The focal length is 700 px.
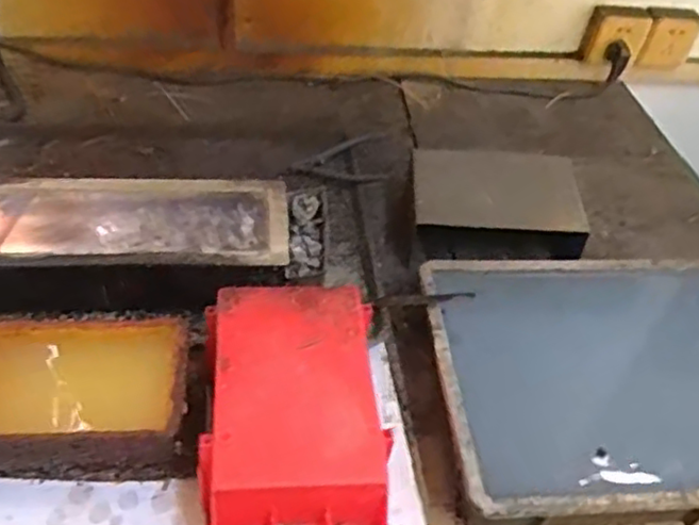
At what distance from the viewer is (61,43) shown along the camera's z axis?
1.12 metres

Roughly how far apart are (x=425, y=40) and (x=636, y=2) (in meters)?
0.35

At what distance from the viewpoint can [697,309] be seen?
0.80 m

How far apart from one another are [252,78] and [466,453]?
0.77m

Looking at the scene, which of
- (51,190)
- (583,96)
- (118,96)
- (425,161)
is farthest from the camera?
(583,96)

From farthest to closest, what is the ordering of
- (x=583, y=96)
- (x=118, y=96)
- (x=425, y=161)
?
(x=583, y=96), (x=118, y=96), (x=425, y=161)

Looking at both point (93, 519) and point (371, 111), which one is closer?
point (93, 519)

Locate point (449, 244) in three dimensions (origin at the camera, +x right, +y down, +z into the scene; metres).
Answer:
(0.121, -0.022, 0.856)

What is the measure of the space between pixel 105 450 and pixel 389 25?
84.5cm

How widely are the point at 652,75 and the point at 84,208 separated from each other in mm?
999

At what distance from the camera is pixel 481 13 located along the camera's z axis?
118.4cm

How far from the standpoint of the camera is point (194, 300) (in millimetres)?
747

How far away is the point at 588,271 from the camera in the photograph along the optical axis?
81.0 cm

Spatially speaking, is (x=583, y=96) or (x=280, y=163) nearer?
(x=280, y=163)

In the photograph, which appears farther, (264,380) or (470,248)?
(470,248)

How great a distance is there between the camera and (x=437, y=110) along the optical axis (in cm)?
117.6

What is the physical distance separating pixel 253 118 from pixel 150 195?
0.39 m

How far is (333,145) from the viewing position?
39.34 inches

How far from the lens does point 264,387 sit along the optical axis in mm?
586

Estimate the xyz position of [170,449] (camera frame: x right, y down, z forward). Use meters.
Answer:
(-0.164, 0.172, 0.637)

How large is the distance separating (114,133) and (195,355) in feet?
1.41

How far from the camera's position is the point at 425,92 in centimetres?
119.7

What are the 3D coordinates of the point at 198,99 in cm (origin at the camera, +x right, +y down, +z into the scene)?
(-24.5, -26.4, 113.0)
